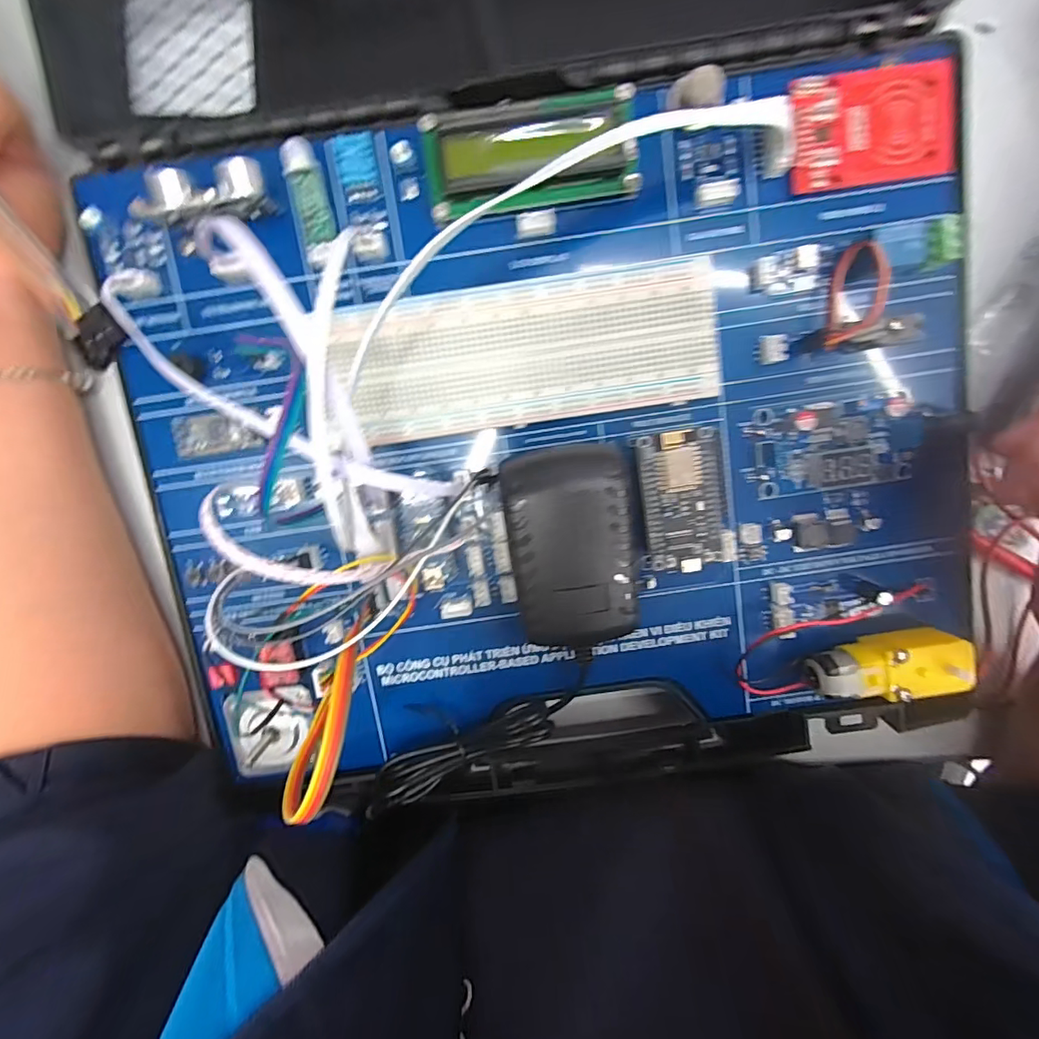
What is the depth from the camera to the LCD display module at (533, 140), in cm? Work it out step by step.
Edges: (427, 178), (636, 146)
Physical size across the line of sight ≈ 8.1 cm
Size in pixels = √((636 - 427)² + (178 - 146)²) = 211 px
Focal length ≈ 500 px
Distance from the camera = focal length × physical size / size in pixels = 500 × 8.1 / 211 = 19.2 cm
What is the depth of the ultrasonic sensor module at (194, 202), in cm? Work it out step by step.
Edges: (128, 209), (271, 199)
Physical size across the line of sight ≈ 5.4 cm
Size in pixels = √((271 - 128)² + (209 - 199)²) = 143 px
Distance from the camera = focal length × physical size / size in pixels = 500 × 5.4 / 143 = 18.9 cm
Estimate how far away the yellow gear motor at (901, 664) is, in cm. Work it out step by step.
Edges: (812, 678), (976, 655)
Physical size across the line of sight ≈ 7.2 cm
Size in pixels = √((976 - 812)² + (678 - 655)²) = 166 px
Distance from the camera = focal length × physical size / size in pixels = 500 × 7.2 / 166 = 21.7 cm
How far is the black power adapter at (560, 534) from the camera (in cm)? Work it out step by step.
Edges: (561, 446), (591, 647)
Physical size across the line of sight ≈ 8.3 cm
Size in pixels = √((591 - 561)² + (647 - 446)²) = 203 px
Distance from the camera = focal length × physical size / size in pixels = 500 × 8.3 / 203 = 20.4 cm
